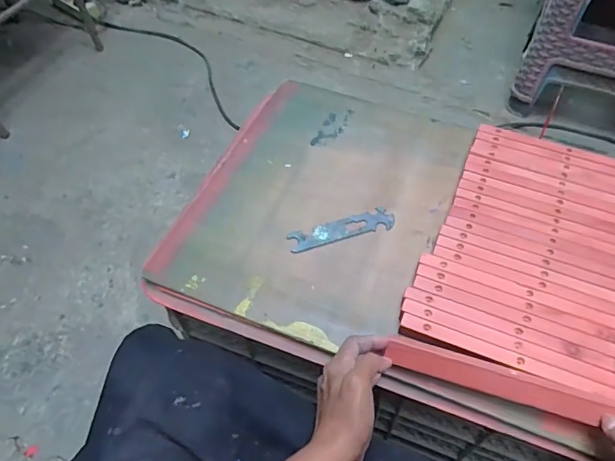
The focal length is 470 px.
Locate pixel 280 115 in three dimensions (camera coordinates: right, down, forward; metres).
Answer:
(-0.040, -0.174, 0.713)

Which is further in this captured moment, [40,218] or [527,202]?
[40,218]

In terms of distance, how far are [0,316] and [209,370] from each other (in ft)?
2.246

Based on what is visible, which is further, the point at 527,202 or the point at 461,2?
the point at 461,2

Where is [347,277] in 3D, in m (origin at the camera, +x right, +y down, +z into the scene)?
(0.049, 0.056, 0.556)

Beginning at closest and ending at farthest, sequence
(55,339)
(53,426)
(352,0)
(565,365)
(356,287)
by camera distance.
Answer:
(565,365), (356,287), (53,426), (55,339), (352,0)

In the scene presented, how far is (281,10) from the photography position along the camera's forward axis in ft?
4.815

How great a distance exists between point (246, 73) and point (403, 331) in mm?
1019

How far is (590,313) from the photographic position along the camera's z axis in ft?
1.586

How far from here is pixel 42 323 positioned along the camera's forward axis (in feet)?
2.919

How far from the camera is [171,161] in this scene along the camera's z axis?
3.692 feet

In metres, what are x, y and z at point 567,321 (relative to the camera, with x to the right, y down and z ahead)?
(0.277, 0.097, 0.480)

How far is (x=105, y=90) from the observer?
49.11 inches

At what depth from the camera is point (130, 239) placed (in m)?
0.988

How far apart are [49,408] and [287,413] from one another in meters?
0.567

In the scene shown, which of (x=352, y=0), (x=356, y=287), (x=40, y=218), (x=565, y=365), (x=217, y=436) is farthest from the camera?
(x=352, y=0)

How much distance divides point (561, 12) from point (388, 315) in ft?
2.791

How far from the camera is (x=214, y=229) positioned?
59.7 centimetres

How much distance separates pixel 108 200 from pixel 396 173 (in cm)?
68.2

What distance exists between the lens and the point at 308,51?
1.369 meters

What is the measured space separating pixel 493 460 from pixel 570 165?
398 mm

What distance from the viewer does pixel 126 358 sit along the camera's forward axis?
41.1 cm

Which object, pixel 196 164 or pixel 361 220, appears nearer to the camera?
pixel 361 220
